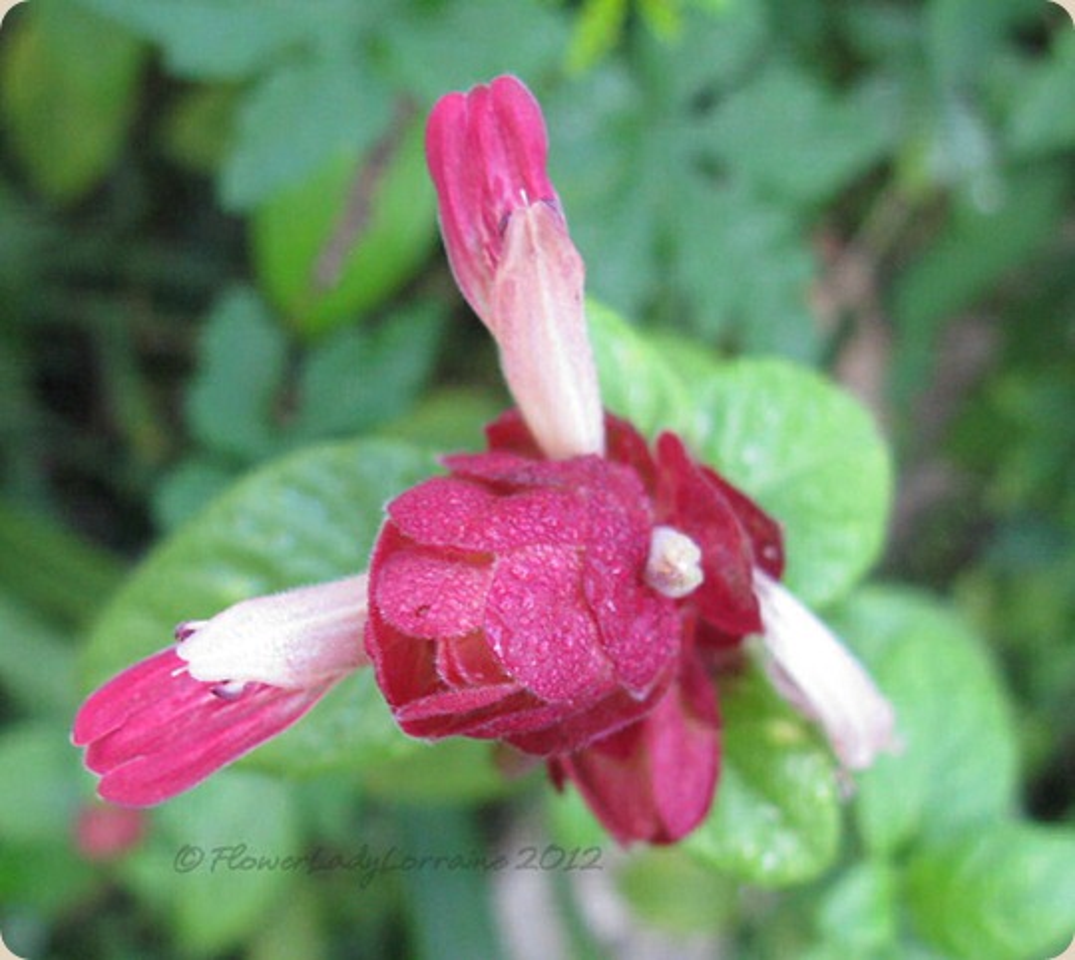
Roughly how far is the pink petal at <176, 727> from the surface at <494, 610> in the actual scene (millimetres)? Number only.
24
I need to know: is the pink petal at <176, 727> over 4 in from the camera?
yes
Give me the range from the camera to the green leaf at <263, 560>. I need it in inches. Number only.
6.6
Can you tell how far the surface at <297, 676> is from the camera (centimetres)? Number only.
13.3
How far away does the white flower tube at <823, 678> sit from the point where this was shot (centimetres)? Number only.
14.5
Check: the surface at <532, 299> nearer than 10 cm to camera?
no
